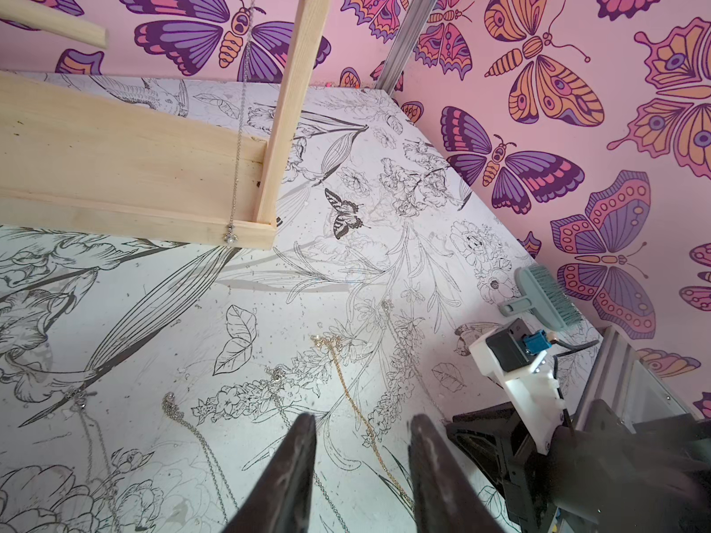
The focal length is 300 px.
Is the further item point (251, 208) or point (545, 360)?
point (251, 208)

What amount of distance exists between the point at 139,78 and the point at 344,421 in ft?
1.657

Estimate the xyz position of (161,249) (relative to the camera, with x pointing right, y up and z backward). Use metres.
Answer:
(-0.197, 0.017, -0.312)

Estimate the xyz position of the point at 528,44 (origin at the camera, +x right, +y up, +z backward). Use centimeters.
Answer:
(32.1, 38.6, -53.7)

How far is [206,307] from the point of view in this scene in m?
0.299

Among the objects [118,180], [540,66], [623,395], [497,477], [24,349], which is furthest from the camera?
[540,66]

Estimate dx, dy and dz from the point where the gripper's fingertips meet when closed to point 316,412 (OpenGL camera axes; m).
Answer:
(-0.040, -0.080, -0.190)

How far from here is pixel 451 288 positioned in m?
0.453

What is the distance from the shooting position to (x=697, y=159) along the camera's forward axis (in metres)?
0.421

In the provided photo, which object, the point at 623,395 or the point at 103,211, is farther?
the point at 623,395

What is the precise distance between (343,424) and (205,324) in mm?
158

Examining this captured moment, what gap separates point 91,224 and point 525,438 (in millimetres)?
427

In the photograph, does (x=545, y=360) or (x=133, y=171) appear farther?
(x=133, y=171)

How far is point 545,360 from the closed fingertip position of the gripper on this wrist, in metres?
0.211

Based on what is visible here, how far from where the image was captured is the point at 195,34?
45.4cm

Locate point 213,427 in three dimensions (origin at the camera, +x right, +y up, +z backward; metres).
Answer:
(-0.115, -0.123, -0.250)

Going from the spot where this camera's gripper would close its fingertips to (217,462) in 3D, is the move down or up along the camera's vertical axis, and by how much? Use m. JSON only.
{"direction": "down", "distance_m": 0.094}

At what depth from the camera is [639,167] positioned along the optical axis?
471mm

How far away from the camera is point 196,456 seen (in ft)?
0.775

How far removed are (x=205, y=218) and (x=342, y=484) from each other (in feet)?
0.886

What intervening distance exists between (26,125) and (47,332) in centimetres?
23.1

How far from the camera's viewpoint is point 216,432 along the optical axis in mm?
249

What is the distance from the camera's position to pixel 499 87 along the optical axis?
0.598 meters

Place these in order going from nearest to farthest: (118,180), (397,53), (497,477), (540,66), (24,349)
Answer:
(24,349) → (497,477) → (118,180) → (540,66) → (397,53)

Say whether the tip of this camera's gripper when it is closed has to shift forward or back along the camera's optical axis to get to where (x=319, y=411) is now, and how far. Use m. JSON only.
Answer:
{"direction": "forward", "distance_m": 0.192}

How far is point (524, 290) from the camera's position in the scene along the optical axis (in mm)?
518

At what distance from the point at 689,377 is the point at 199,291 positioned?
0.790 m
